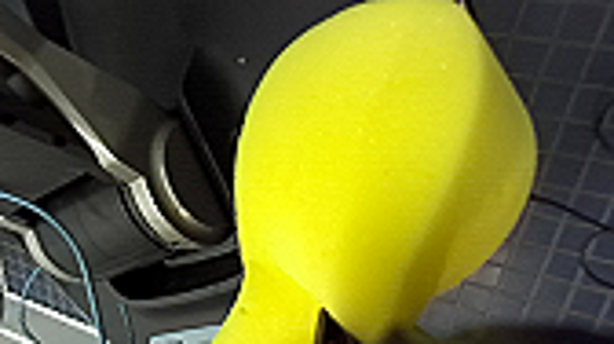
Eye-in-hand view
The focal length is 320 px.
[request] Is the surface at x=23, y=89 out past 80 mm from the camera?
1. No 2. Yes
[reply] 2
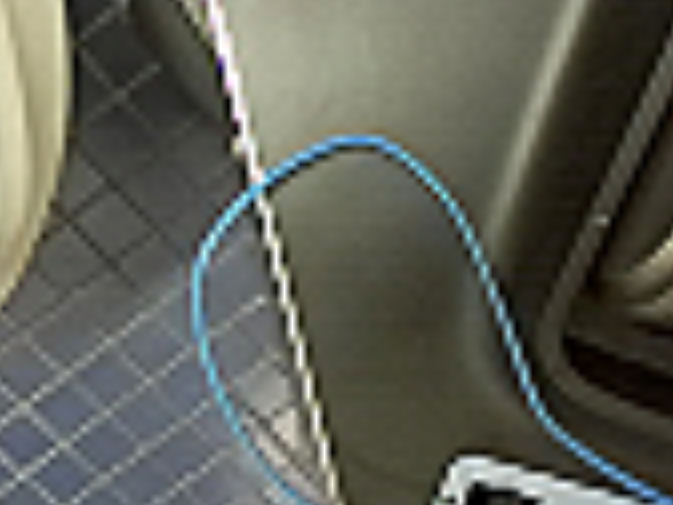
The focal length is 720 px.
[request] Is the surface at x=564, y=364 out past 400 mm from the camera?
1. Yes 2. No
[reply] 2
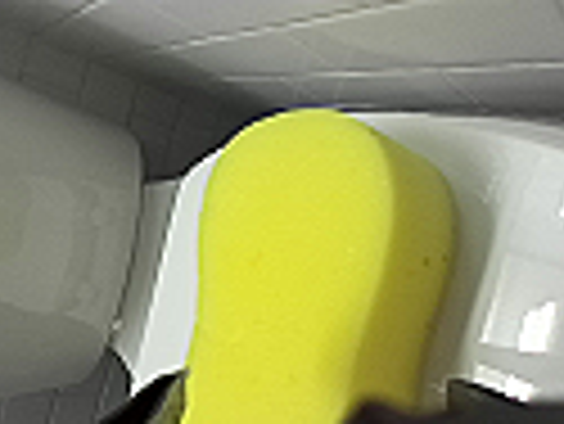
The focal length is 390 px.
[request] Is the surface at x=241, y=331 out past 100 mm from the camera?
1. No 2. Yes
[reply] 2
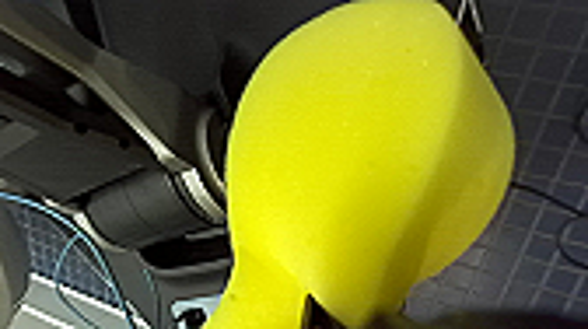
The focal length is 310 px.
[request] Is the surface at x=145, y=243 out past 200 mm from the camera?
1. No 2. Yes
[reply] 2
